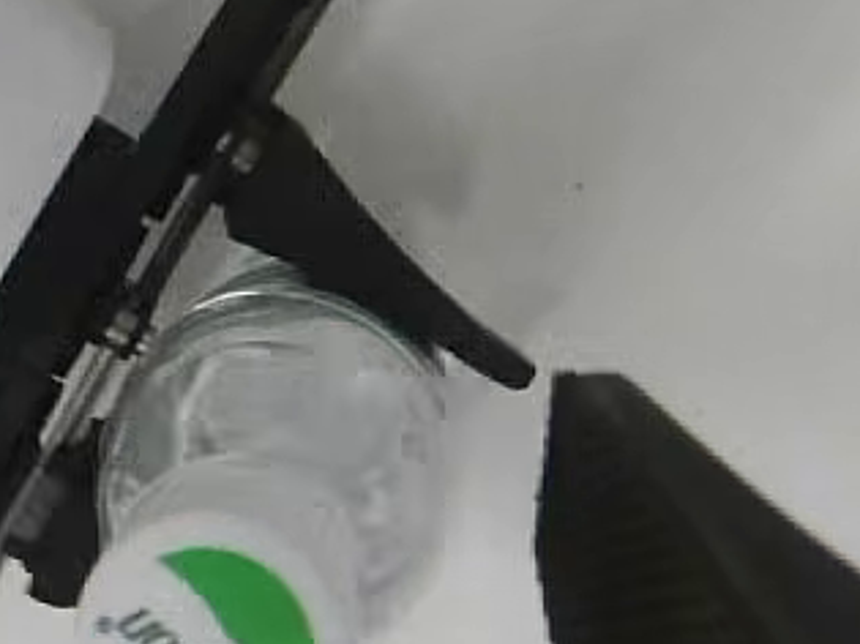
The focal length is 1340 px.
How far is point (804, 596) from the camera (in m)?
0.082
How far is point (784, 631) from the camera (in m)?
0.078
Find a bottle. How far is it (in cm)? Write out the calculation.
Position in the image: (274, 435)
Opposite edges: (105, 457), (394, 612)
Apparent span = √((394 − 105)² + (612 − 457)²) = 328 px
True span ≈ 5.0 cm
Distance = focal length × true span / apparent span = 1340 × 5.0 / 328 = 20.4 cm
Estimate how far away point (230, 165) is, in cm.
24.1
